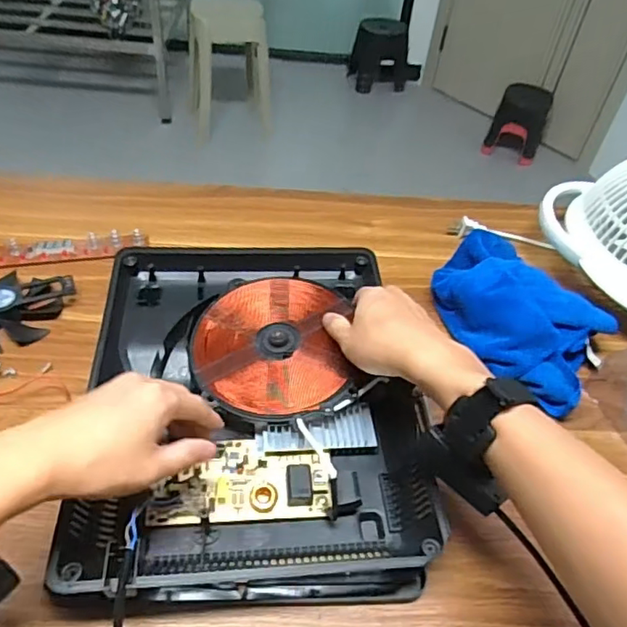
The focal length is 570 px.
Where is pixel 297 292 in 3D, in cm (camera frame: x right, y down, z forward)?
(-1.6, -2.1, 56.3)

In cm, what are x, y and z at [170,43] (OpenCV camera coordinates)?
(-56.2, -106.4, 225.2)

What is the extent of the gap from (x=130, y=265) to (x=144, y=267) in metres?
0.013

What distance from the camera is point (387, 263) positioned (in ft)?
2.318

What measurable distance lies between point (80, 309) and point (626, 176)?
0.636 meters

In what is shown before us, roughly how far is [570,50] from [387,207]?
7.378 feet

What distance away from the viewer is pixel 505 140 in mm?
2520

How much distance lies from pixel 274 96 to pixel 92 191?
2185mm

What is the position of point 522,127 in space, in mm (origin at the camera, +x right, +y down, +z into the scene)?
(903, -806, 2476)

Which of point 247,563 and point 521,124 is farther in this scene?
point 521,124

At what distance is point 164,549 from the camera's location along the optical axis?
0.421 metres

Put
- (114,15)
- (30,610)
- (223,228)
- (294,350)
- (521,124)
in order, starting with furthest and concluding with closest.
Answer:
(521,124) > (114,15) > (223,228) > (294,350) > (30,610)

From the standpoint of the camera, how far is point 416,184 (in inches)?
103.55

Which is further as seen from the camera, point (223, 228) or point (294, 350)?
point (223, 228)

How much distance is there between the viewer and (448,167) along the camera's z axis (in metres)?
2.599

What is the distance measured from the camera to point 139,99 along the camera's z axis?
2.485 m

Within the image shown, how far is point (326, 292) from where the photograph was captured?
56.6cm

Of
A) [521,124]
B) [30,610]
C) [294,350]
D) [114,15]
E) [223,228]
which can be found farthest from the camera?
[521,124]

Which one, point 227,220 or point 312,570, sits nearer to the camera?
point 312,570

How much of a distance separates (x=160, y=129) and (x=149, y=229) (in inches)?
77.69

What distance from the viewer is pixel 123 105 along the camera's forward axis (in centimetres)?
251.1

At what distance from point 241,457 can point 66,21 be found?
2423 mm

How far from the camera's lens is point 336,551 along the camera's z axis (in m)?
0.436
